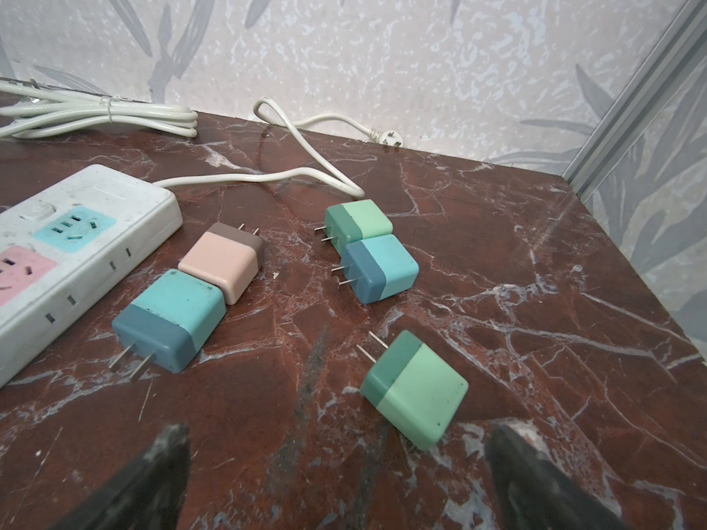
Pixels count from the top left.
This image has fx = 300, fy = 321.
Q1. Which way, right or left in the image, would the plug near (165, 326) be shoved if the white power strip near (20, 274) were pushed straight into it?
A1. right

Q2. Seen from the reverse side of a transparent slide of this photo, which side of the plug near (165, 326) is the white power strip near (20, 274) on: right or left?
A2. right

